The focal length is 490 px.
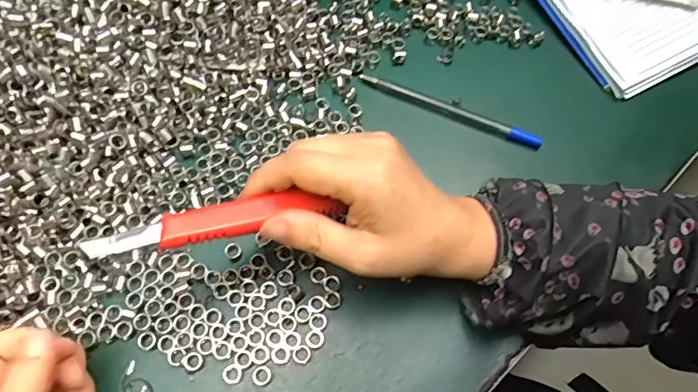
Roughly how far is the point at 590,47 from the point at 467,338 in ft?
0.815

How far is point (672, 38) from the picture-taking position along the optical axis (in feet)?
1.454

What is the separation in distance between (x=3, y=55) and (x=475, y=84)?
1.167ft

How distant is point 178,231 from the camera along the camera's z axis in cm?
22.7

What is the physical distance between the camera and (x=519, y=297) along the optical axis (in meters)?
0.258

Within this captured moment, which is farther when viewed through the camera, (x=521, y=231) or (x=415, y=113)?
(x=415, y=113)

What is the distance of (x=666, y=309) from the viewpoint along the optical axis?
0.273 meters

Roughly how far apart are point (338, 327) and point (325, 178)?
0.116 m

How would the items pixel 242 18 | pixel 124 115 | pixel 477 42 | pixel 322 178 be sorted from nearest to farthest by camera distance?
pixel 322 178
pixel 124 115
pixel 242 18
pixel 477 42

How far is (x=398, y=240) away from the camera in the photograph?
23.9 centimetres

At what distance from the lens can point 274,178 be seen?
23.8cm

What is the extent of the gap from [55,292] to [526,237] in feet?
0.904

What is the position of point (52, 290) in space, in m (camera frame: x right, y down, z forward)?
(-0.179, 0.057, 0.295)

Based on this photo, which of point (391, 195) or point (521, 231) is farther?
point (521, 231)

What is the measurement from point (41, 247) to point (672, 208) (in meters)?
0.378

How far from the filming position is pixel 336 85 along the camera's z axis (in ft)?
1.219

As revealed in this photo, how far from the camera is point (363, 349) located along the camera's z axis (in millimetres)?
299

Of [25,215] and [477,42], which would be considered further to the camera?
[477,42]

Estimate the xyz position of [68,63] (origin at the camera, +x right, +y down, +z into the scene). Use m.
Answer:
(-0.183, -0.087, 0.322)

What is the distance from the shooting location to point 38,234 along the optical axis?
30.6 centimetres

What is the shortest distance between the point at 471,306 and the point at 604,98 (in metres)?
0.221

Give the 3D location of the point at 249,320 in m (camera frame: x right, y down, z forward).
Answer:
(-0.060, 0.076, 0.295)

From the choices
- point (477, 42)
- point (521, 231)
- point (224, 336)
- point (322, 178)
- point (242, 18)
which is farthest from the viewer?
point (477, 42)
